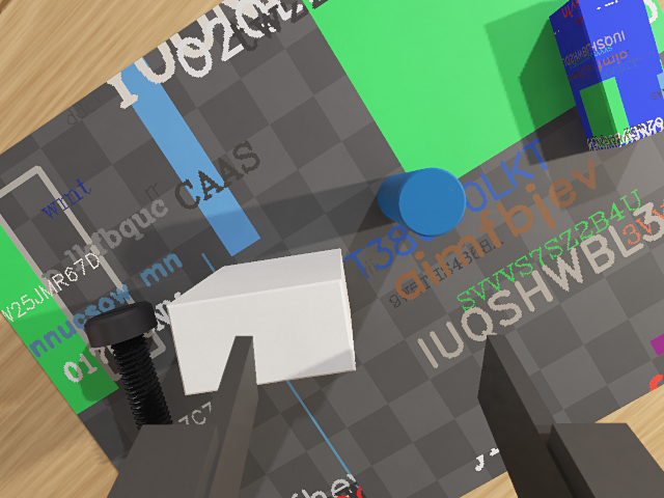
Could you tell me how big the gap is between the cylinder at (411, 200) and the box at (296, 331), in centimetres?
Approximately 2.7 cm
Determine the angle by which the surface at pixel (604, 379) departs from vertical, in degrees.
Approximately 90 deg
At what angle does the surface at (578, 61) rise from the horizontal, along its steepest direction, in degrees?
Approximately 90 deg
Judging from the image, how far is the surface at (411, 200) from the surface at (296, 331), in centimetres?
Approximately 5.7 cm
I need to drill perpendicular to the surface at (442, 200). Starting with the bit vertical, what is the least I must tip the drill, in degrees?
Approximately 0 deg
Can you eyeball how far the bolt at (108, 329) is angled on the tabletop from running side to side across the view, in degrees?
Approximately 75 deg
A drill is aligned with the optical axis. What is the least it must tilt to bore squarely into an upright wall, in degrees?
Approximately 82 deg
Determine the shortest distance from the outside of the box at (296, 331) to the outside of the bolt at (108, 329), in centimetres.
Approximately 3.3 cm
